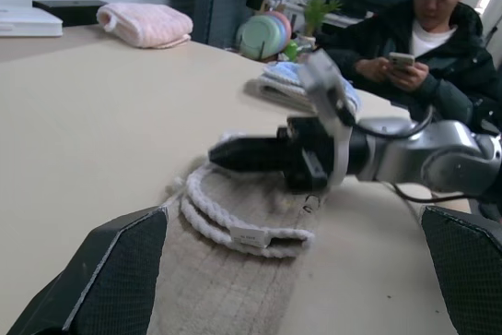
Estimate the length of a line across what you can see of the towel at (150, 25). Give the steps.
True size ≈ 17.9 cm
Opposite edges: (100, 23), (192, 28)
Apparent size = √((192 − 100)² + (28 − 23)²) = 92 px
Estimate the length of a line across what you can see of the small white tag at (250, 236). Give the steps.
True size ≈ 2.9 cm
Opposite edges: (231, 232), (270, 241)
Apparent size = √((270 − 231)² + (241 − 232)²) = 40 px
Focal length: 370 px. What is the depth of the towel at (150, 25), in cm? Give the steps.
Depth = focal length × true size / apparent size = 370 × 17.9 / 92 = 72.0 cm
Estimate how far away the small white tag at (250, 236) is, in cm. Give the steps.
Depth = focal length × true size / apparent size = 370 × 2.9 / 40 = 26.8 cm
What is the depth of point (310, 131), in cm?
30.2
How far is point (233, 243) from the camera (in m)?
0.255
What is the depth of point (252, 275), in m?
0.245
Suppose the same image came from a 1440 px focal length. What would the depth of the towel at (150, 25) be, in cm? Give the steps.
Depth = focal length × true size / apparent size = 1440 × 17.9 / 92 = 280.2 cm
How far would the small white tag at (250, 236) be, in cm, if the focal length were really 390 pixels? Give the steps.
Depth = focal length × true size / apparent size = 390 × 2.9 / 40 = 28.3 cm
